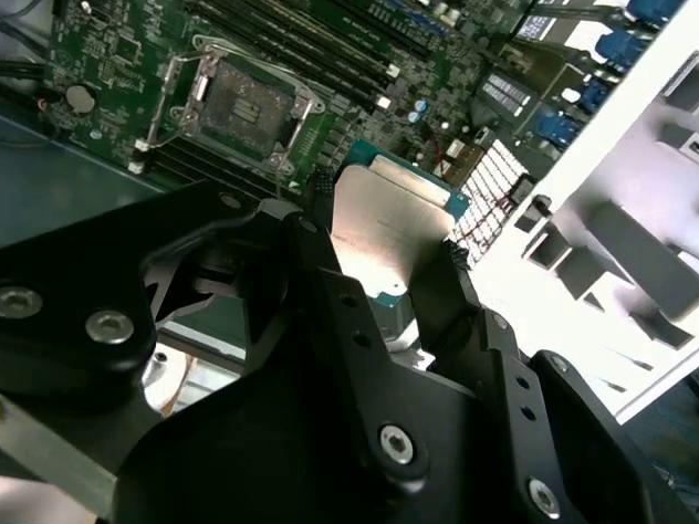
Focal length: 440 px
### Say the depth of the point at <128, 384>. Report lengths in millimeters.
63 millimeters.

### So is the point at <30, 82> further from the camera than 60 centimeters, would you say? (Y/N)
N

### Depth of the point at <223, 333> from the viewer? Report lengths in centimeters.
Maybe 26 centimeters.

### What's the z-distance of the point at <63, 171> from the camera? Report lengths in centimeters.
32 centimeters from the camera.

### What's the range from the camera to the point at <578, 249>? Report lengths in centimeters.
The point at <578, 249> sits about 40 centimeters away.

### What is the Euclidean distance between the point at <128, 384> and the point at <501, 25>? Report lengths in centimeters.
Looks like 32 centimeters.

